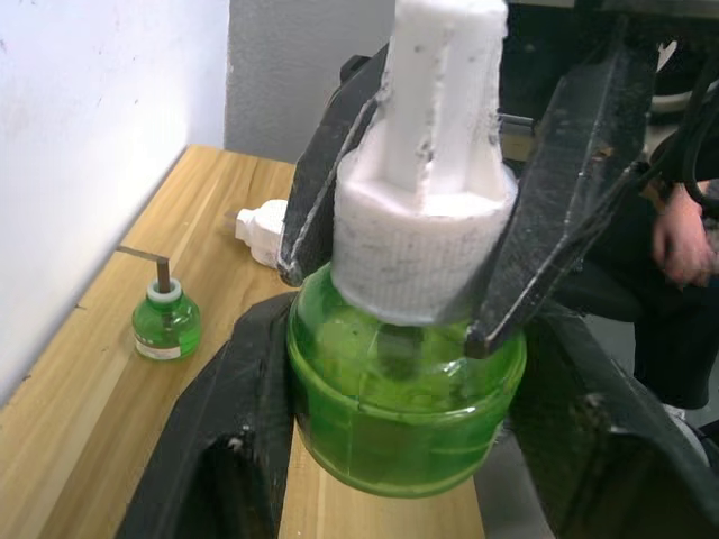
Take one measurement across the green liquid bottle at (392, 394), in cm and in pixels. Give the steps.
True size ~ 3.5 cm
Opposite edges: (288, 358), (497, 431)
Size in pixels = sqrt((497 - 288)**2 + (431 - 358)**2) = 221 px
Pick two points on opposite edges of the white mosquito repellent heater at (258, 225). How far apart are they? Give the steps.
True size ~ 5.1 cm
Opposite edges: (254, 259), (262, 205)
Size in pixels = sqrt((262 - 254)**2 + (259 - 205)**2) = 55 px
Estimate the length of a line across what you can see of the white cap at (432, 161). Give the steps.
True size ~ 2.1 cm
Opposite edges: (344, 158), (503, 165)
Size in pixels = sqrt((503 - 344)**2 + (165 - 158)**2) = 159 px
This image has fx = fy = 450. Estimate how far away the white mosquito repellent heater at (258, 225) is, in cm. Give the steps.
Distance from the camera = focal length * true size / size in pixels = 450 * 5.1 / 55 = 41.7 cm
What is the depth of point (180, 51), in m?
0.489
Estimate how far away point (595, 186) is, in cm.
6.4
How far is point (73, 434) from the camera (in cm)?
26.5
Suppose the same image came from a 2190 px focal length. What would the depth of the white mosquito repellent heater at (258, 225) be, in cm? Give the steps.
Distance from the camera = focal length * true size / size in pixels = 2190 * 5.1 / 55 = 203.1 cm
